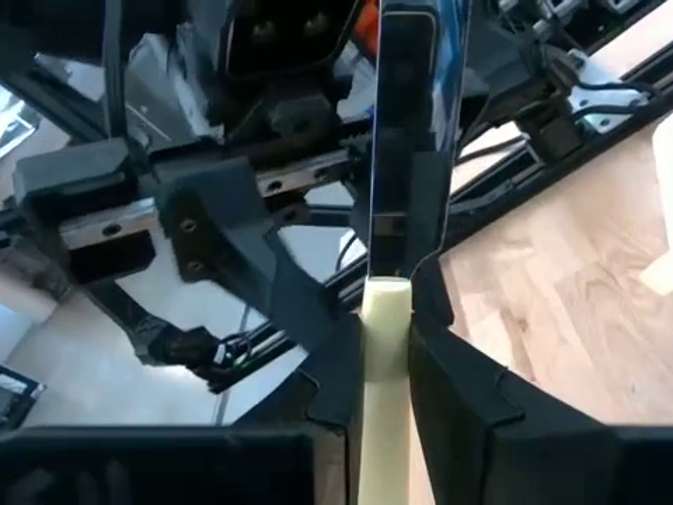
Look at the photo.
What's nearer the camera in this picture, the point at (229, 98) or the point at (204, 362)? -> The point at (229, 98).
Could you work out the distance between the point at (204, 362) and the point at (278, 87)? -> 61.5cm.
what's the real distance the point at (229, 98) to the point at (453, 101) -> 10.5cm.
If you stretched a string from the point at (537, 303) straight to the point at (499, 159), how long would it be? -> 21.7cm.
How far away does the point at (453, 101) sit from the point where this was shot? -> 9.4cm.
Say the depth of the point at (499, 159). -> 56.0cm.
camera to the point at (537, 303) distance pls -> 41.7cm.
Say the depth of the point at (262, 119). -> 17.6cm.
